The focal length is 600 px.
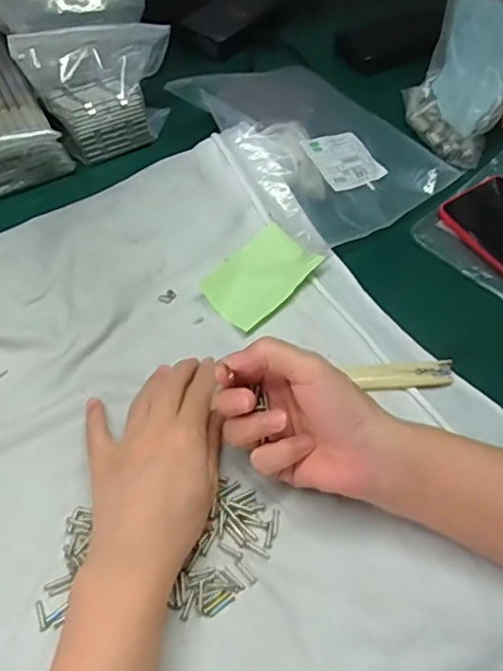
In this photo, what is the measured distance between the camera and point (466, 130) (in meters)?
0.588

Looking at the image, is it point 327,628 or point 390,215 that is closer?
point 327,628

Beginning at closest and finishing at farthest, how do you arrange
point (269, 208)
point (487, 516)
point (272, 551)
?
point (487, 516)
point (272, 551)
point (269, 208)

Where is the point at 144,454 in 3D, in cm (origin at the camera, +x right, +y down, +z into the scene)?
(-6.4, 7.1, 36.8)

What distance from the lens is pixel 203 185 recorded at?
0.527 m

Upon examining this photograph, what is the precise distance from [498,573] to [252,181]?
1.164 feet

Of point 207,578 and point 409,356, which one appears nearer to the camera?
point 207,578

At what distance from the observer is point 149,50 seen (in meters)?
0.575

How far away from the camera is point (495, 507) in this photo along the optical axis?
1.093 feet

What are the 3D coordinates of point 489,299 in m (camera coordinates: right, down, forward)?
(0.206, -0.031, 0.507)

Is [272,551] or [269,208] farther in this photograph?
[269,208]

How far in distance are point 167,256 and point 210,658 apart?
0.300m

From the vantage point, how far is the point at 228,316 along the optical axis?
48.2 centimetres

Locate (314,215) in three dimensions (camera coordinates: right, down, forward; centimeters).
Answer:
(5.6, -10.8, 52.6)

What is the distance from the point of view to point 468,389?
1.419ft

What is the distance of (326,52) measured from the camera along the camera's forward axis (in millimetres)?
722

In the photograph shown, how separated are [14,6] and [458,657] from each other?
59.8 cm

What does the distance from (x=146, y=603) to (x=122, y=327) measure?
0.732 feet

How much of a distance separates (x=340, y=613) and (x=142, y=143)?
1.555 feet

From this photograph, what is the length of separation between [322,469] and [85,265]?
26.4cm

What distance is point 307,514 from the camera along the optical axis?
38.7cm

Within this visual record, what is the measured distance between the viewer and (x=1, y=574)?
0.371 meters

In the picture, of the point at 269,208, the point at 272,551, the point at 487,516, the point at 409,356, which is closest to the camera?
the point at 487,516
